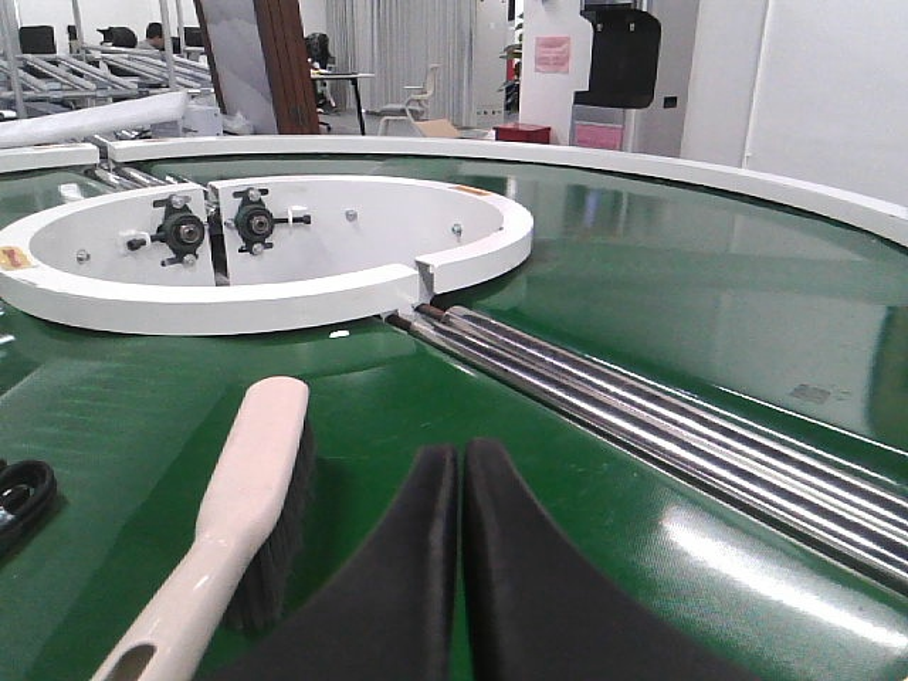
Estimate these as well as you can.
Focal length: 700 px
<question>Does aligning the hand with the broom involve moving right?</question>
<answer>nope</answer>
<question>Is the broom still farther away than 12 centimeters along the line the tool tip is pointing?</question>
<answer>yep</answer>
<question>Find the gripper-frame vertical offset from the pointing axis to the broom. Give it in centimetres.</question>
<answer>down 12</answer>
